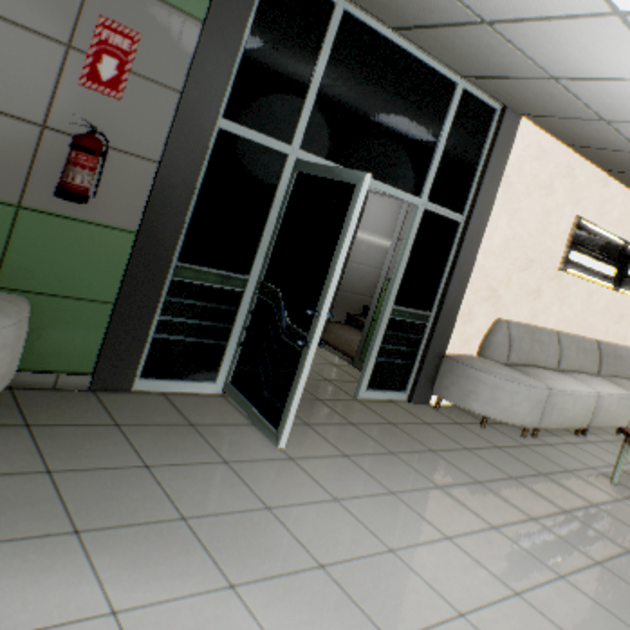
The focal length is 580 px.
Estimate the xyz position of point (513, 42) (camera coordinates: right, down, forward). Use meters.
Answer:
(1.50, -2.05, 3.98)

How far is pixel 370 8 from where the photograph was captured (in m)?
4.26

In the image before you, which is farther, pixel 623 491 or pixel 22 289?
pixel 623 491

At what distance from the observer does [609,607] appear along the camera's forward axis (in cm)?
338

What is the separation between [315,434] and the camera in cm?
461

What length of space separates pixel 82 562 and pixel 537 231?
5.83 m

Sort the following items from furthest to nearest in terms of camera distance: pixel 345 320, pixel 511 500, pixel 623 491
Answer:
pixel 345 320 > pixel 623 491 > pixel 511 500

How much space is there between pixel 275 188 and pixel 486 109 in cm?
262

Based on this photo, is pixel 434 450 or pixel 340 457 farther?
pixel 434 450

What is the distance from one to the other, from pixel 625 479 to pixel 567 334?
222cm

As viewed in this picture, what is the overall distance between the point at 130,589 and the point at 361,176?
2608 millimetres

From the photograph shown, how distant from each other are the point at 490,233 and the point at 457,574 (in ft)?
12.7

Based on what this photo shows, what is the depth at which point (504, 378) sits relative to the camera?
5.97 m

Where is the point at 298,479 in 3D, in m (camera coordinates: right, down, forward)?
(-0.07, 0.99, 3.81)

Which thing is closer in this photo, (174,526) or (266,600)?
(266,600)

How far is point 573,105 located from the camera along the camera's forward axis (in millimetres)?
4930

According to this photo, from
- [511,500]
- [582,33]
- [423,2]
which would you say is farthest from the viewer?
[511,500]

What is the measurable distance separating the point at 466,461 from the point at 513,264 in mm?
2649

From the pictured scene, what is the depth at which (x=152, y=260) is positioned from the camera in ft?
13.5

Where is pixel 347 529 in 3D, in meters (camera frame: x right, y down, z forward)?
(0.20, 1.16, 3.39)

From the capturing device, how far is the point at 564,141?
6.28 m

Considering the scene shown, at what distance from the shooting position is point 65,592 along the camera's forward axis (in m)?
2.40

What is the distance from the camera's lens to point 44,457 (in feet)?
10.6
